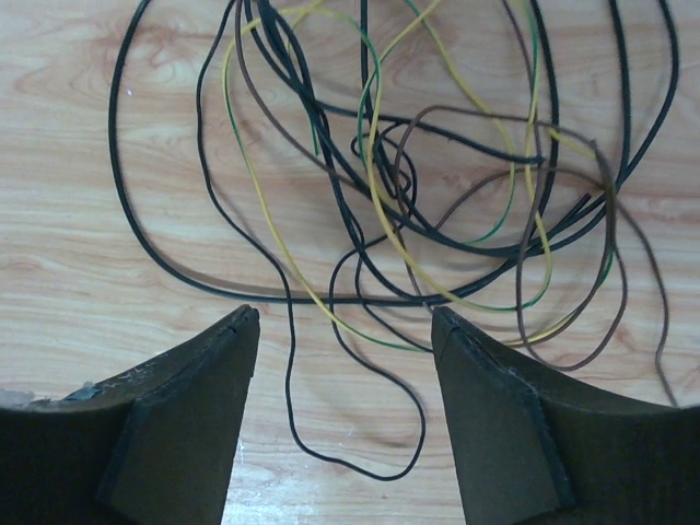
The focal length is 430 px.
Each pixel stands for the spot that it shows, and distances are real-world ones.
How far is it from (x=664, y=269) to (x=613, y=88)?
0.08m

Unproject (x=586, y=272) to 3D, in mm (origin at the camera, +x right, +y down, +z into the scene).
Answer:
(106, 6, 186)

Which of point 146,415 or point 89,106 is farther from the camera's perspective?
point 89,106

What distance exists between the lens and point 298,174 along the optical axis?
0.19 meters

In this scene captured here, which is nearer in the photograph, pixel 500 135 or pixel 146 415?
pixel 146 415

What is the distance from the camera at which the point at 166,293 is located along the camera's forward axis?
0.630 ft

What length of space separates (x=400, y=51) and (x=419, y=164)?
48 mm

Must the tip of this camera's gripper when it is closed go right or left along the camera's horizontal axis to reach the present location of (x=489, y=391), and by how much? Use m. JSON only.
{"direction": "right", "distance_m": 0.037}

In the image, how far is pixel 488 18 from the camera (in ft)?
0.58

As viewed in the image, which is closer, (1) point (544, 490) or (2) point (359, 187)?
(1) point (544, 490)

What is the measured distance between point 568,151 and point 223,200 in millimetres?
151

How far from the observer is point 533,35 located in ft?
0.58

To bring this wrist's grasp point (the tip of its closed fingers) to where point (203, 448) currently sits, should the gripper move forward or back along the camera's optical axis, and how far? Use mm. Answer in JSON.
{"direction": "back", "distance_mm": 54}

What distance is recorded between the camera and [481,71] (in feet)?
0.59

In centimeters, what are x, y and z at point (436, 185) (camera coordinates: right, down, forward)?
(3.9, -3.2, 18.5)

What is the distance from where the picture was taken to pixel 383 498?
19.8cm

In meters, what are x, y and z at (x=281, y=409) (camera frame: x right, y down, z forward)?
(-0.030, 0.069, 0.195)

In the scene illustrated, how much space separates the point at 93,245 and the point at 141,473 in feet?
0.51

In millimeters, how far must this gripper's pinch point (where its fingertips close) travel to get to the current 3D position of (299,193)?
63

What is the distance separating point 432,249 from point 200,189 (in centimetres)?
10.6

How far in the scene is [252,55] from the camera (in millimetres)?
182

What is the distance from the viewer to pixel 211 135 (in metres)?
0.18

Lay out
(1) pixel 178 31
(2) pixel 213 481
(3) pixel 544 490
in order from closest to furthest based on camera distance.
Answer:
1. (3) pixel 544 490
2. (2) pixel 213 481
3. (1) pixel 178 31

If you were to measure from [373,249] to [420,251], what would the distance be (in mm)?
21

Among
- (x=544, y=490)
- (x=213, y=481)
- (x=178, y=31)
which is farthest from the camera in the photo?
(x=178, y=31)

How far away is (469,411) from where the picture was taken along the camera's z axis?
0.343 feet

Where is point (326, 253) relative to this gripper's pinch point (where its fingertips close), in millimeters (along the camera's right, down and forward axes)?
(-3, -22, 40)
